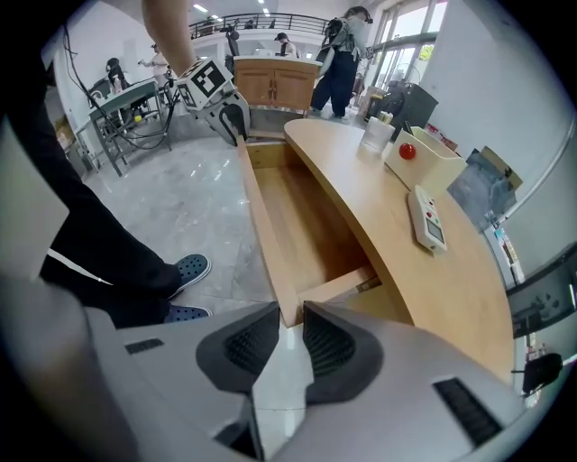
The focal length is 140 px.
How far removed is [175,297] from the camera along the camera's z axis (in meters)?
0.434

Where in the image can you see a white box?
(431, 153)

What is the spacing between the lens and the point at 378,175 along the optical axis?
0.666ft

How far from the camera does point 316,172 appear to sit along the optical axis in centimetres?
18.5

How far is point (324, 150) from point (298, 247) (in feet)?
0.596

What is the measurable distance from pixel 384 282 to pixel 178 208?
96.1cm

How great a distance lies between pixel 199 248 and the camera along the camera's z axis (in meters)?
0.565

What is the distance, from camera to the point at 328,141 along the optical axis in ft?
0.853

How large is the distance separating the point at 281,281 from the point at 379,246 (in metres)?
0.097

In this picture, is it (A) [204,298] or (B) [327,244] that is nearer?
(B) [327,244]

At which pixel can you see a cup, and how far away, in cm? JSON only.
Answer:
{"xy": [377, 133], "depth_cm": 24.9}

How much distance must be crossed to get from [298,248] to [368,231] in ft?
0.343

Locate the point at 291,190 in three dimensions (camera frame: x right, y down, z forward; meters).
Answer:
(0.003, -0.092, 0.276)

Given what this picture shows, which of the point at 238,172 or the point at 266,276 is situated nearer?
the point at 266,276

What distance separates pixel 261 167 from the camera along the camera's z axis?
33.1cm

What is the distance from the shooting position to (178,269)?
16.58 inches

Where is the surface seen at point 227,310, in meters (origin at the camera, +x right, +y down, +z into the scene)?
(-0.234, 0.284, 0.448)

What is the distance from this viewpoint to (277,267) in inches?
4.87

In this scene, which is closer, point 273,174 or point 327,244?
point 327,244
